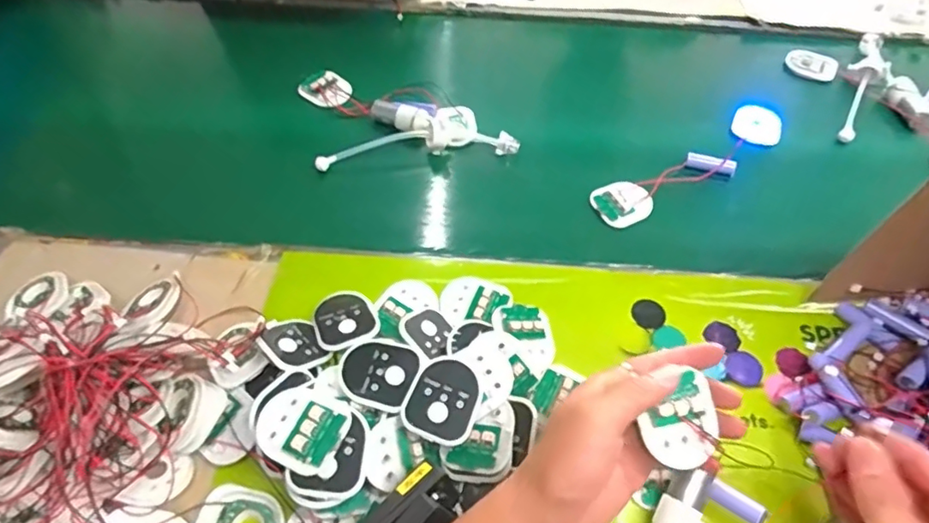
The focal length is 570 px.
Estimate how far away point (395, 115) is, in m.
0.592
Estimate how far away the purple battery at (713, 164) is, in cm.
57.6
